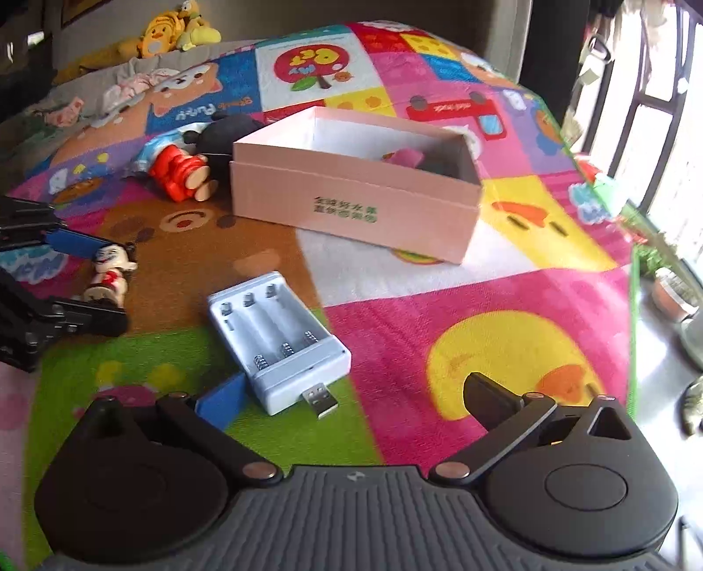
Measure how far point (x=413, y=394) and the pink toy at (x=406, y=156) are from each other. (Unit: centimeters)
28.9 cm.

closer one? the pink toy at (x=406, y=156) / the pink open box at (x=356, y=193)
The pink open box.

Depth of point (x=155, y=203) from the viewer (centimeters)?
28.6 cm.

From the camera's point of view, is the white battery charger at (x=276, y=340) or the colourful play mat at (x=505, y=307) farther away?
The colourful play mat.

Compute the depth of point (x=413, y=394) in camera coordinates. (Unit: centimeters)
16.4 cm.

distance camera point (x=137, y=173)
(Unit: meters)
0.332 m.

